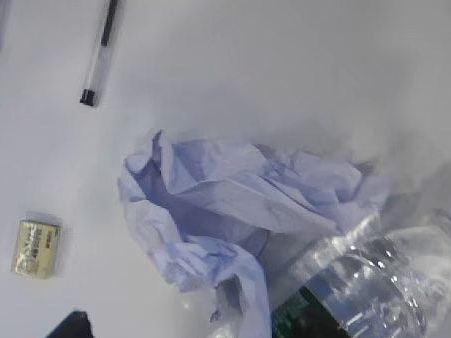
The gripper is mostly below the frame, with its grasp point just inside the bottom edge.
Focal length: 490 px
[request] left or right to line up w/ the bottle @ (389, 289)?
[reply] right
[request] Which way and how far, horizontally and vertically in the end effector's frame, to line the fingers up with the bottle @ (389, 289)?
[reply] right 0.098 m, down 0.054 m
